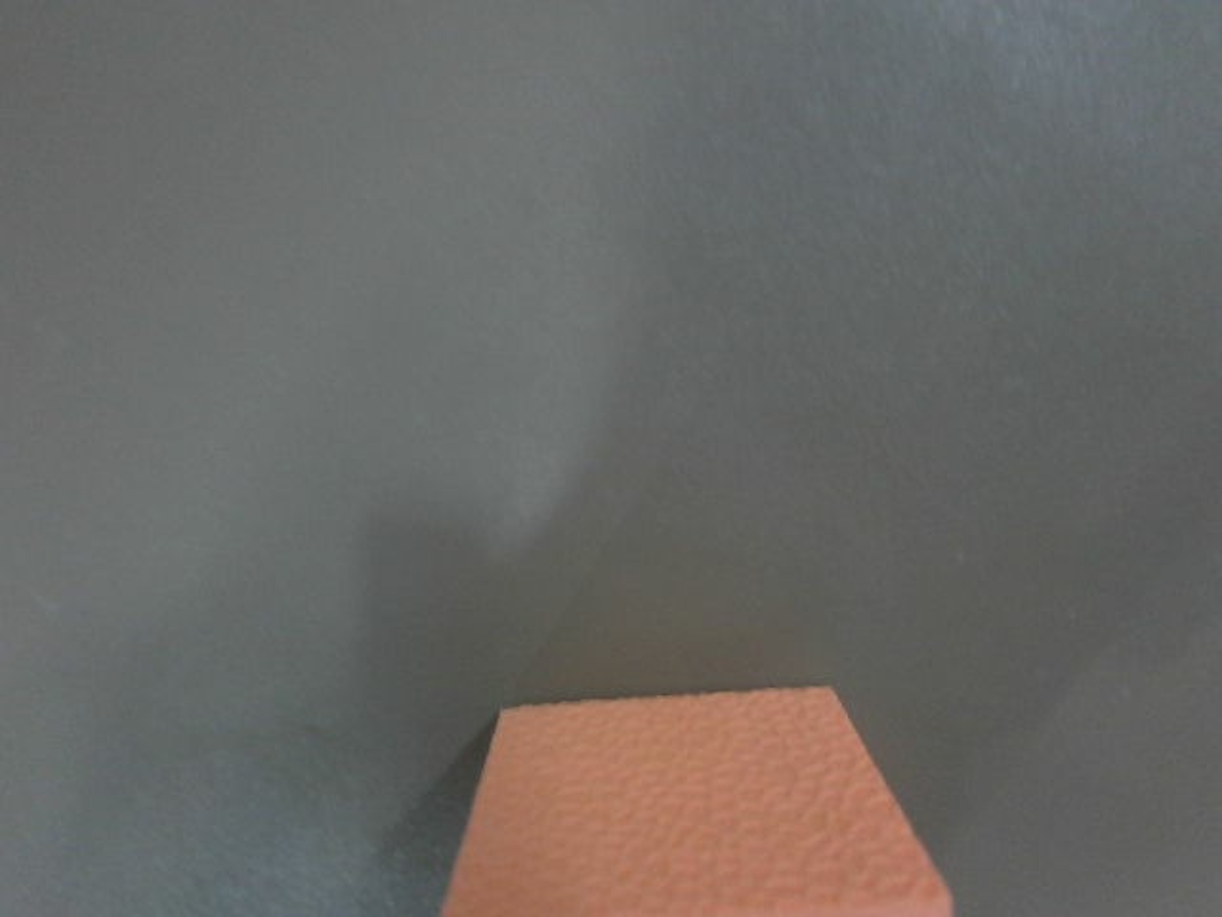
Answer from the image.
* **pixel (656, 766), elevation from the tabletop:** 2.4 centimetres
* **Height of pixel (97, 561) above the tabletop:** 0.0 centimetres
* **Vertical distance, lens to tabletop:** 15.3 centimetres
